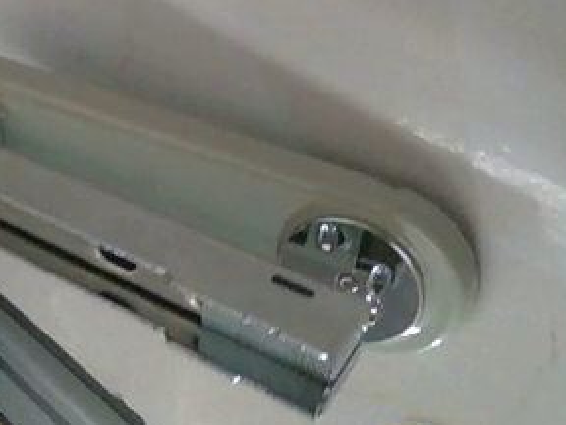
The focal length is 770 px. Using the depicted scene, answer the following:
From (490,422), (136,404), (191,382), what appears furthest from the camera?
(136,404)

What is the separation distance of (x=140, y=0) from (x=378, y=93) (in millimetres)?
67

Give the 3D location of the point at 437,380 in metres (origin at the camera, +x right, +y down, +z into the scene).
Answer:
(0.030, 0.033, 0.161)

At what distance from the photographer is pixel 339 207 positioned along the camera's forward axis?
143mm

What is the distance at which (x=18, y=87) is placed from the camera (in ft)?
0.531

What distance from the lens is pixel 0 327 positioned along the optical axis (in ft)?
0.925

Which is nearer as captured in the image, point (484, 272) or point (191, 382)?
point (484, 272)

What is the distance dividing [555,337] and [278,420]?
78 mm

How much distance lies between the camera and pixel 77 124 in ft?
0.519

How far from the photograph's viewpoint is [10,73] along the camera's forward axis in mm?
166

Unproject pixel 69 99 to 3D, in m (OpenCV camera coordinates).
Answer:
(-0.045, -0.024, 0.160)

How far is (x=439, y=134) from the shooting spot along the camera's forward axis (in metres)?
0.143

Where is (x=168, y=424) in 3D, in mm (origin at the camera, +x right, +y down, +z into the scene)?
(-34, 62, 227)

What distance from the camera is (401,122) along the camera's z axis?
0.147 meters

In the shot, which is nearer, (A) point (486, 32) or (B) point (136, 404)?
(A) point (486, 32)

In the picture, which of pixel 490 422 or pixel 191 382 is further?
pixel 191 382

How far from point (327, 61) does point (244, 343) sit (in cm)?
5.9

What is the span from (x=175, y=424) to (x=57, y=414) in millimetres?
72

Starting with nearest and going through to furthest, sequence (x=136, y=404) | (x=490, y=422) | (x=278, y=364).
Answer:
(x=278, y=364) → (x=490, y=422) → (x=136, y=404)

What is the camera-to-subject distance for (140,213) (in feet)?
0.466

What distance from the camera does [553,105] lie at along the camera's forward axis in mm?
129

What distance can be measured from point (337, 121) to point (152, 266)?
4.9 cm

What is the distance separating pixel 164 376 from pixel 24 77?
0.321ft
